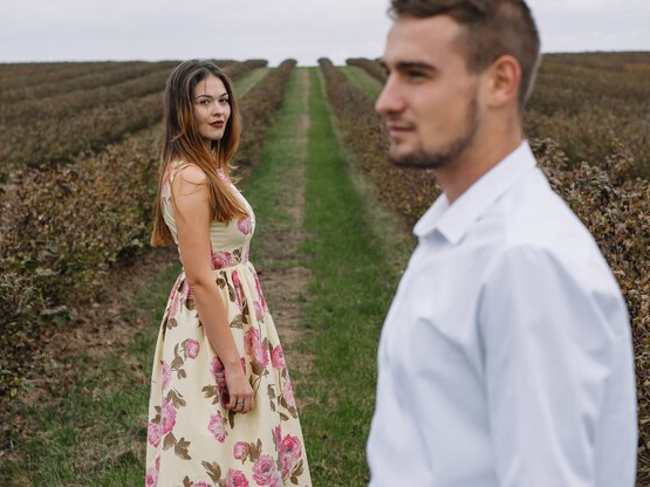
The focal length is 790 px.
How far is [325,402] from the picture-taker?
5.54 meters

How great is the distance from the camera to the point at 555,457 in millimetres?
1050

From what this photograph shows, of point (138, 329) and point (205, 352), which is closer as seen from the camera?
point (205, 352)

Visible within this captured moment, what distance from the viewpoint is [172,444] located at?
2893 millimetres

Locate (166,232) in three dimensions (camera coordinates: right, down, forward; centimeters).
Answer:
(-65, -5, 326)

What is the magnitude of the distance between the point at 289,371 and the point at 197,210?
11.5 feet

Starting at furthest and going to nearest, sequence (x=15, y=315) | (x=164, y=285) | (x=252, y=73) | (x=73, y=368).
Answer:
(x=252, y=73) > (x=164, y=285) > (x=73, y=368) > (x=15, y=315)

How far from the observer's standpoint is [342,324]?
7.22 m

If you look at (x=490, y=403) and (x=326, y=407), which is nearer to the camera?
(x=490, y=403)

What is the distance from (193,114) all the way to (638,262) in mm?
2602

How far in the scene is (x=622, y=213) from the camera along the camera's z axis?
4.45m

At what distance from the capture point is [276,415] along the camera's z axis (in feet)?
10.2

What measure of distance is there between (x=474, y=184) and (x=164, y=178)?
1855 millimetres

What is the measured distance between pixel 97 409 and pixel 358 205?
27.7 feet

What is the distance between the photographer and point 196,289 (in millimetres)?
2811

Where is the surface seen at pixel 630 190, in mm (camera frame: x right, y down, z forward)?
(2275, -397, 5820)

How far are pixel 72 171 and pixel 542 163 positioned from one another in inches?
188

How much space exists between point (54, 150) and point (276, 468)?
12831 mm

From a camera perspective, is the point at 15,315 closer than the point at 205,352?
No

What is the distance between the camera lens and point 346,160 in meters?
19.0

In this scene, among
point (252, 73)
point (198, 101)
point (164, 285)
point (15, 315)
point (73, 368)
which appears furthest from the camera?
point (252, 73)

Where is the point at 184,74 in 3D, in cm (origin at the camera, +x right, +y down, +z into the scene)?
(-52, -63, 293)

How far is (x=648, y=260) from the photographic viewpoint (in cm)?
425
